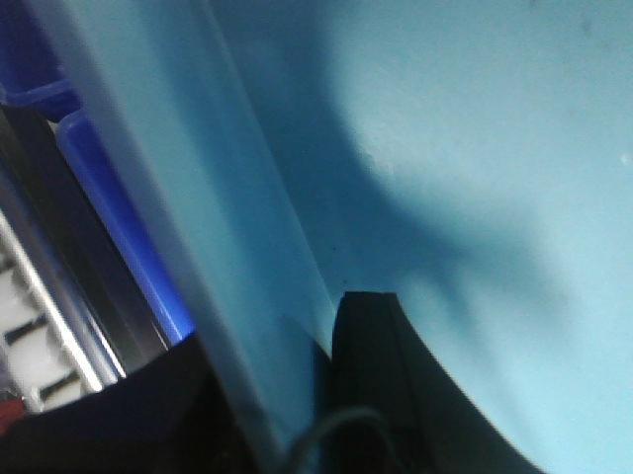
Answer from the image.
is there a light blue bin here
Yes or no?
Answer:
Yes
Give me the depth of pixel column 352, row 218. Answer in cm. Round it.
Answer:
~14 centimeters
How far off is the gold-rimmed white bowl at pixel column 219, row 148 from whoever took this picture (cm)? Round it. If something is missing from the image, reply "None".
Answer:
None
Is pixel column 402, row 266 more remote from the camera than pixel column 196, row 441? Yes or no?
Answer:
Yes
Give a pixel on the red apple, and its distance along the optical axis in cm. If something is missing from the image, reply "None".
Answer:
None
